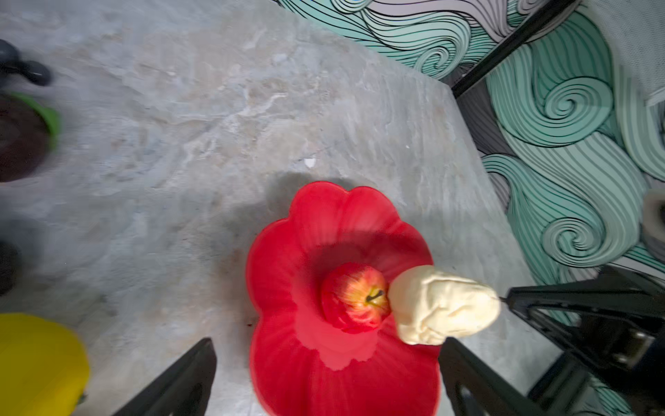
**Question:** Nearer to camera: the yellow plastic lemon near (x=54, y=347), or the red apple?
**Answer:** The nearer one is the yellow plastic lemon.

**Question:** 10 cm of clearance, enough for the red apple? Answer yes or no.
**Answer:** yes

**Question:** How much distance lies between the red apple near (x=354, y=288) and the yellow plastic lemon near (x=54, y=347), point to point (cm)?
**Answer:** Looks like 20.6 cm.

